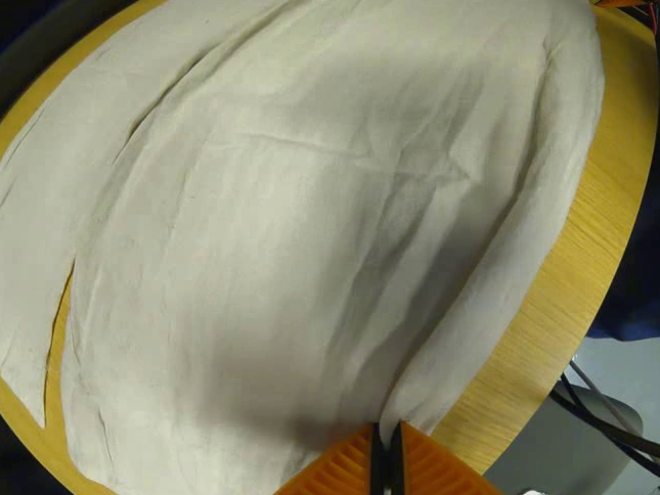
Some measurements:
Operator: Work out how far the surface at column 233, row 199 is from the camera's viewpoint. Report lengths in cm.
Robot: 15.4 cm
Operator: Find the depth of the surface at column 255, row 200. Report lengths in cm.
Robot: 15.3 cm
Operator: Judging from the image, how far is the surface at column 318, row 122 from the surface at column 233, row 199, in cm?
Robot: 6.0 cm
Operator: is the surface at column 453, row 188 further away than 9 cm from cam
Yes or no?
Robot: yes
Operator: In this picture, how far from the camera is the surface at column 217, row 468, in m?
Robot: 0.132 m
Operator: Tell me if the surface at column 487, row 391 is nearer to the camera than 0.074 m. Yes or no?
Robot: no
